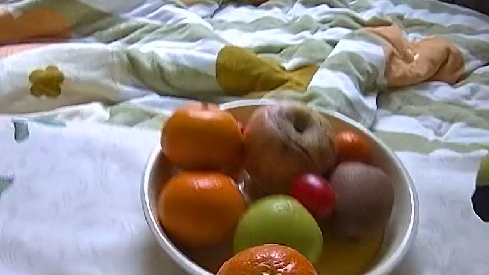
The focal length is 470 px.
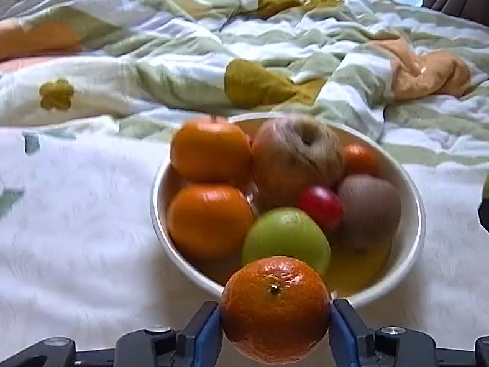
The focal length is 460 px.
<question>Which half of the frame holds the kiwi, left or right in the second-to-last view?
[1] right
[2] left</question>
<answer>[1]</answer>
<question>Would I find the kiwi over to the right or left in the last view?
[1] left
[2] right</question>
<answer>[2]</answer>
